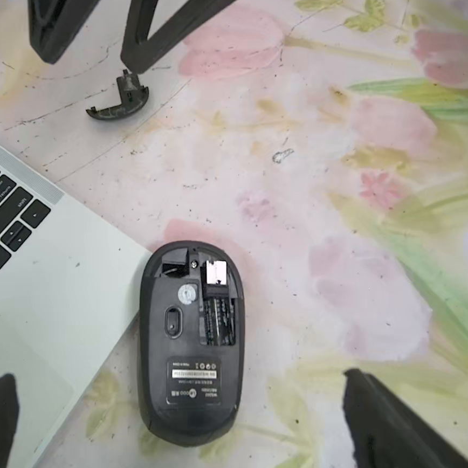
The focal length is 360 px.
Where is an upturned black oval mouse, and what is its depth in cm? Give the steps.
Pixel: (191, 348)
Endpoints: (139, 342), (244, 345)
Size in the image = √((244 − 139)² + (345 − 342)²) = 105 px
Actual size ≈ 5.6 cm
Depth = focal length × actual size ÷ size in the image = 360 × 5.6 ÷ 105 = 19.2 cm
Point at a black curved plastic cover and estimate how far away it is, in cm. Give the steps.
Pixel: (121, 101)
Endpoints: (103, 121), (139, 82)
Size in the image = √((139 − 103)² + (121 − 82)²) = 53 px
Actual size ≈ 4.8 cm
Depth = focal length × actual size ÷ size in the image = 360 × 4.8 ÷ 53 = 32.6 cm
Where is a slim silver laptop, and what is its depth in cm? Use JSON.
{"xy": [28, 279], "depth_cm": 23.6}
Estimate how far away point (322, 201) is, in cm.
25.5
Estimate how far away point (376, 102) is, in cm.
29.1
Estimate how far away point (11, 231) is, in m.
0.253
